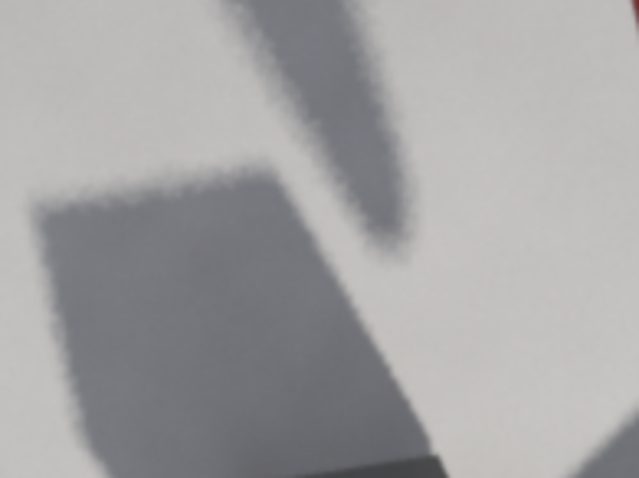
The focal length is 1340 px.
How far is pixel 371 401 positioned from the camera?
182mm

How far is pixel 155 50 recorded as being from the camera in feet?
0.562

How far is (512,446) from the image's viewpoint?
18.5 cm

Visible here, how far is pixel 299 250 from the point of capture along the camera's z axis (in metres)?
0.177

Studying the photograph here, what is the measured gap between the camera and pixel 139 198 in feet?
0.573

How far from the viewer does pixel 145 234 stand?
0.176 metres

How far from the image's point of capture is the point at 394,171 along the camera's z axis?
176mm
